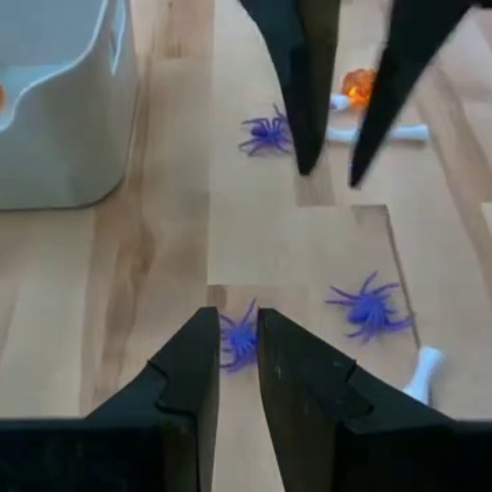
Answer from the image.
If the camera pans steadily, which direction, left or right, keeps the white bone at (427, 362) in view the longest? right
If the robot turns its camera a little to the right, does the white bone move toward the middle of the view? yes
